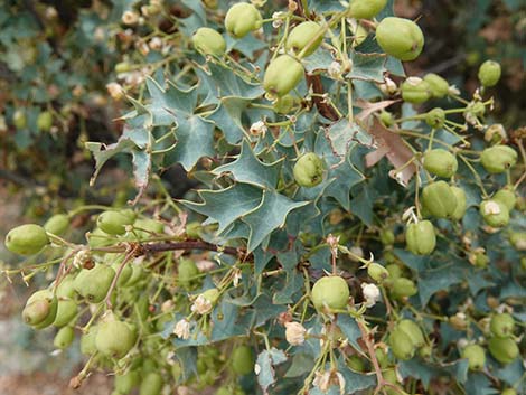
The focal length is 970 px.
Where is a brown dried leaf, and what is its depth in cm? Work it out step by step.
Position in the image: (391, 151)
Endpoints: (373, 121), (410, 179)
Apparent size = √((410 - 373)² + (179 - 121)²) = 69 px
Actual size ≈ 1.9 cm
Depth = focal length · actual size / apparent size = 970 · 1.9 / 69 = 26.7 cm
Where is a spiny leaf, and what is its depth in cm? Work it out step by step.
Position in the image: (252, 169)
Endpoints: (216, 168), (278, 176)
Apparent size = √((278 - 216)² + (176 - 168)²) = 63 px
Actual size ≈ 1.5 cm
Depth = focal length · actual size / apparent size = 970 · 1.5 / 63 = 23.1 cm
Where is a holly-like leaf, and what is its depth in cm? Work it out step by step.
Position in the image: (226, 204)
Endpoints: (186, 206), (262, 197)
Apparent size = √((262 - 186)² + (206 - 197)²) = 77 px
Actual size ≈ 1.9 cm
Depth = focal length · actual size / apparent size = 970 · 1.9 / 77 = 23.9 cm
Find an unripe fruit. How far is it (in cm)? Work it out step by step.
Position in the image: (400, 38)
Endpoints: (378, 25), (421, 50)
Apparent size = √((421 - 378)² + (50 - 25)²) = 50 px
Actual size ≈ 1.2 cm
Depth = focal length · actual size / apparent size = 970 · 1.2 / 50 = 23.3 cm
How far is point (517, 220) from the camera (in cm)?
30.4
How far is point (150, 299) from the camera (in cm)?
27.8
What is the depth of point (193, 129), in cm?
25.2
